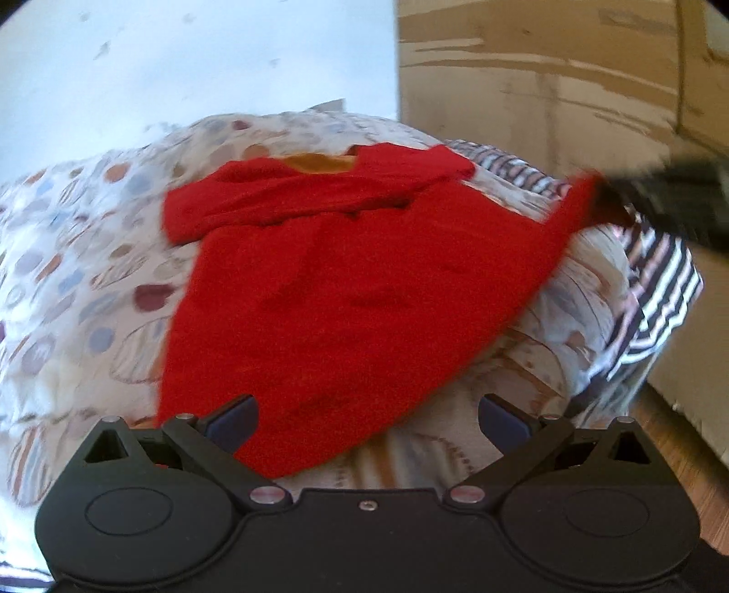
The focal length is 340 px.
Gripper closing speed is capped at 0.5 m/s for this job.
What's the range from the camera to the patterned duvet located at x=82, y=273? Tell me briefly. The patterned duvet located at x=82, y=273 sits about 13.4 inches away.
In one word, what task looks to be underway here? Folding
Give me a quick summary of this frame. A red long-sleeved top is spread on a patterned bed, with one sleeve lifted by a blurry dark gripper at the right and another black gripper's jaws open in the foreground.
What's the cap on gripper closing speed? 0.5 m/s
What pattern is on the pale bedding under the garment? It has scattered rounded, pebble-like shapes in muted colours, some of them striped.
